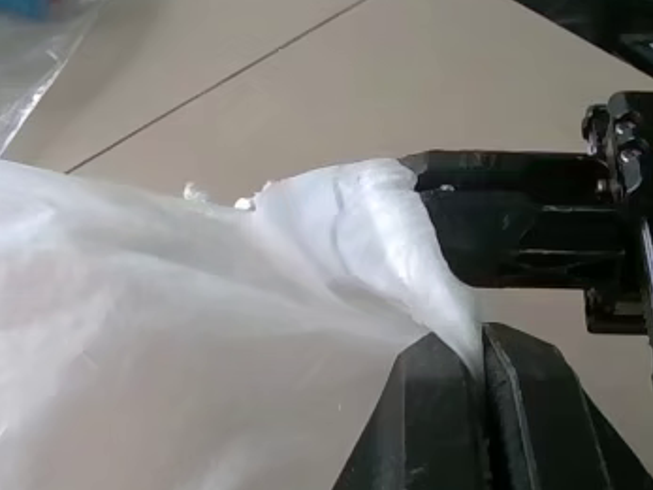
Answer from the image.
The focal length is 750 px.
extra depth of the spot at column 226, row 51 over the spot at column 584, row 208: 22.3 cm
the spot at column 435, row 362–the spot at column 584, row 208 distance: 8.1 cm
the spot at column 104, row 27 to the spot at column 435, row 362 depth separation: 27.1 cm
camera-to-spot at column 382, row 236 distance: 11.7 cm
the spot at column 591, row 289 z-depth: 16.6 cm
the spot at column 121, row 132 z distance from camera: 30.3 cm
